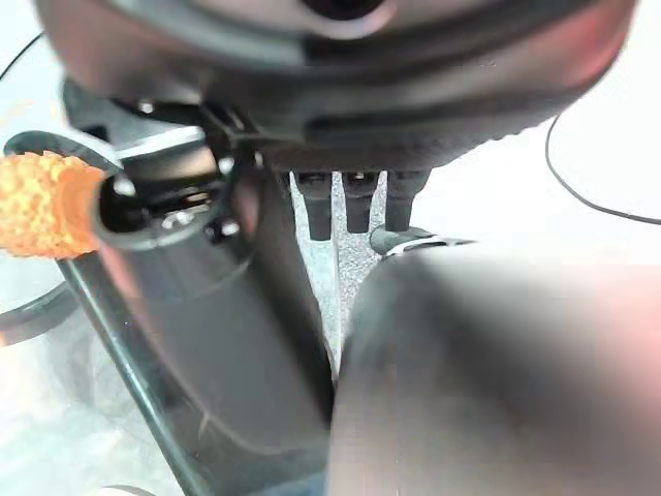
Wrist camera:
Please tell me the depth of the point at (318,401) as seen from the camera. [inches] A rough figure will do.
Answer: about 3 in
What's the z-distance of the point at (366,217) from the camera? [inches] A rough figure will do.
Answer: about 6 in
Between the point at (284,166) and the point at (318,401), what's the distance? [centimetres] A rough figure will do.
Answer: about 6 cm
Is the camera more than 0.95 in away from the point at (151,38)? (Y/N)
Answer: Y
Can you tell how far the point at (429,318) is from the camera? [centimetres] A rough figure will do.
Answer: about 7 cm
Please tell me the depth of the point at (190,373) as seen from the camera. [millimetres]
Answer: about 62 mm
